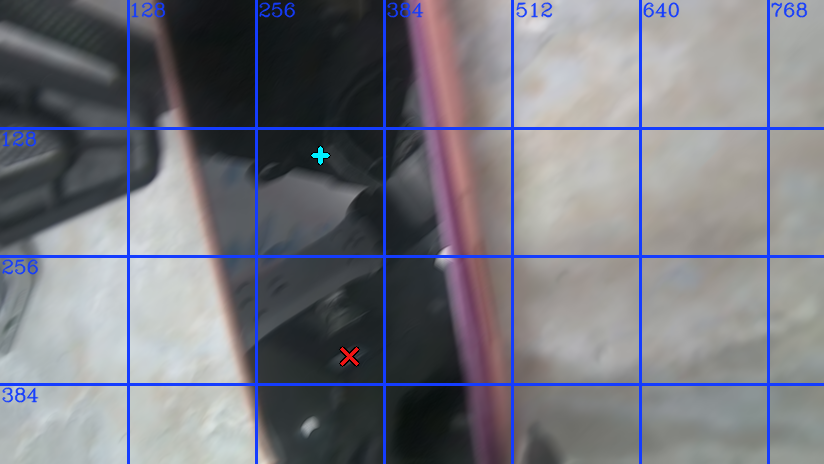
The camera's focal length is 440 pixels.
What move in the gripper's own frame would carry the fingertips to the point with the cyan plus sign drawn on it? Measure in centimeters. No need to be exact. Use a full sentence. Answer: To bring the fingertips to the point with the cyan plus sign drawn on it, the gripper must move 3 cm to the left, 5 cm up and 3 cm forward.
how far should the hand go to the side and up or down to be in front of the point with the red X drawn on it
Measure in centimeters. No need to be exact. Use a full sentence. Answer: For the TCP to aim directly at the point with the red X drawn on it, the required in-plane correction is 2 cm to the left and 1 cm up.
